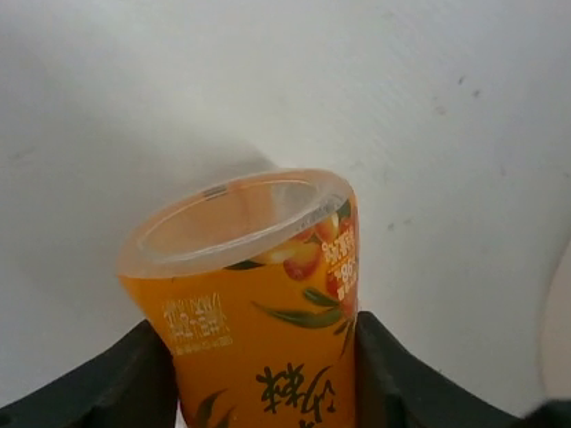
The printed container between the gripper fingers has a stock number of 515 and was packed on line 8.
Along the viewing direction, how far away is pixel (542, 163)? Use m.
0.22 m
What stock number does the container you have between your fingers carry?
Its stock number is 515.
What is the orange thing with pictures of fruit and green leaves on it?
It looks like a printed plastic cup or similar drink container with a pale, translucent rim.
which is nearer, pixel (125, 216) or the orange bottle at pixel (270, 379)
the orange bottle at pixel (270, 379)
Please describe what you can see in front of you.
I see an orange container decorated with fruit, leaves and printed writing, with dark parts of my gripper on both sides of it. Behind it is a plain, pale surface with a few small dark specks and a soft shadow.
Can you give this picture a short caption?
An orange container with fruit and leaf artwork sits between dark gripper fingers above a pale surface.
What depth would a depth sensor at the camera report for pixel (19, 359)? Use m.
0.17 m
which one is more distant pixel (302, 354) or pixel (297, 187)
pixel (297, 187)
